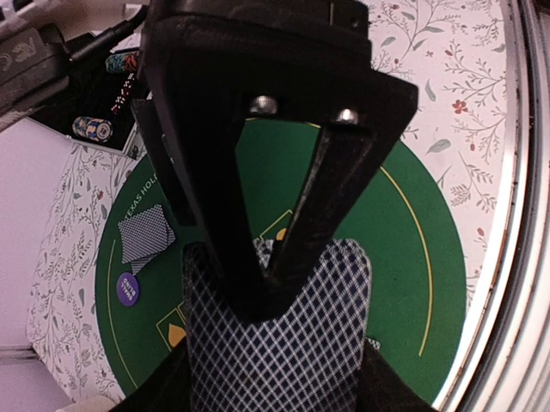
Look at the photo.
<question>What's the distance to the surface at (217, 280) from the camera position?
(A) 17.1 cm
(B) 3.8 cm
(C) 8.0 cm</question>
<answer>(C) 8.0 cm</answer>
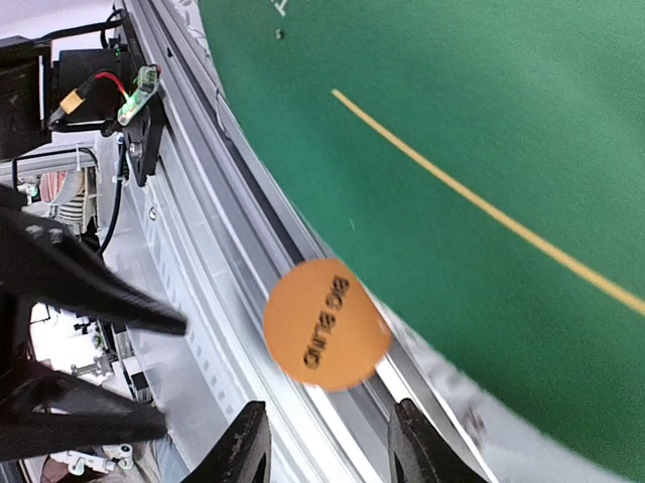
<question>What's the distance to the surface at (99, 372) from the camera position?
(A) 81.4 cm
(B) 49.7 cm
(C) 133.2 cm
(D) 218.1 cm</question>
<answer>(D) 218.1 cm</answer>
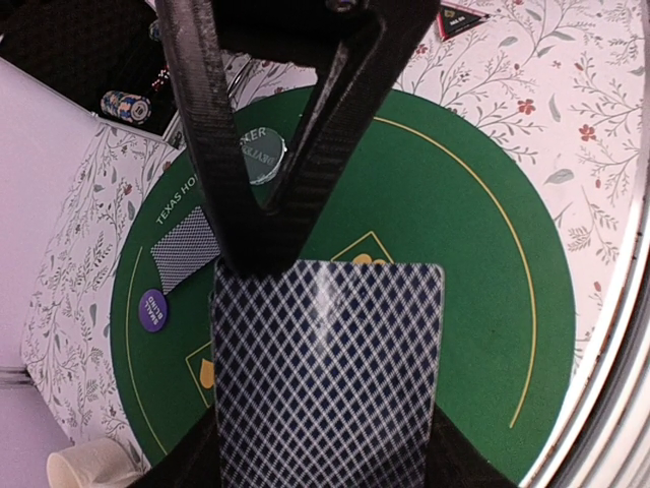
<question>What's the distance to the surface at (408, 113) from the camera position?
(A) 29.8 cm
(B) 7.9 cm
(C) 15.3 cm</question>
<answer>(A) 29.8 cm</answer>
